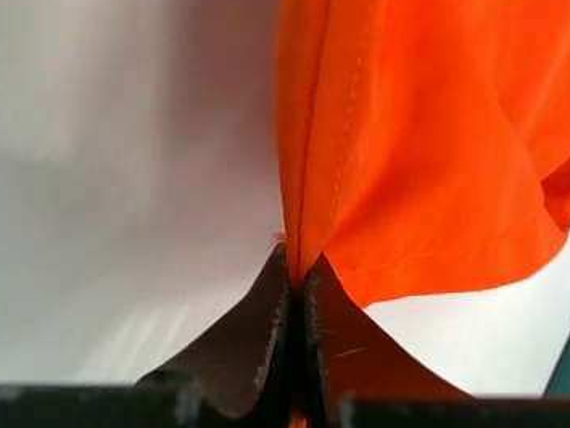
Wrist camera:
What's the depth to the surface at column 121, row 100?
Depth: 163 millimeters.
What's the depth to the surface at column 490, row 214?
Depth: 227 millimeters.
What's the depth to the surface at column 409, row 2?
Depth: 197 millimeters.
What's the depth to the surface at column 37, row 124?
Depth: 151 millimeters.
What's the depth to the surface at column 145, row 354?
Depth: 176 millimeters.
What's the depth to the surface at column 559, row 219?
Depth: 274 millimeters.
